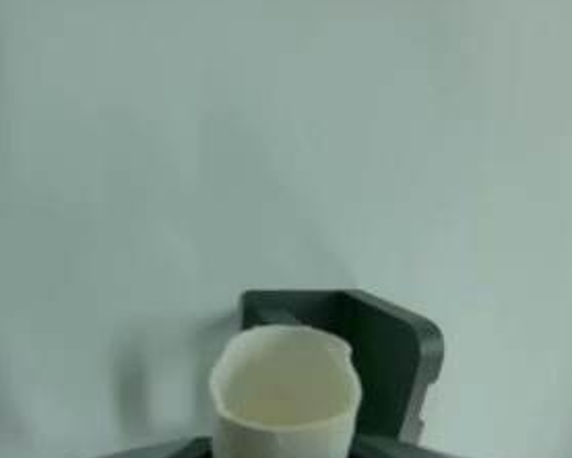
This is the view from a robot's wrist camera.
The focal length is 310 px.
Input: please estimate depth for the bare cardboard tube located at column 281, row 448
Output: 2.8 in
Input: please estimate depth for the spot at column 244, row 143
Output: 7.2 in
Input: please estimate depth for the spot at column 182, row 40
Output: 6.6 in
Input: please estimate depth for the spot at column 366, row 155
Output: 8.3 in
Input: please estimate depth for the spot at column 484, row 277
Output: 10.0 in
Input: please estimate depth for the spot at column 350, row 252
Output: 8.3 in
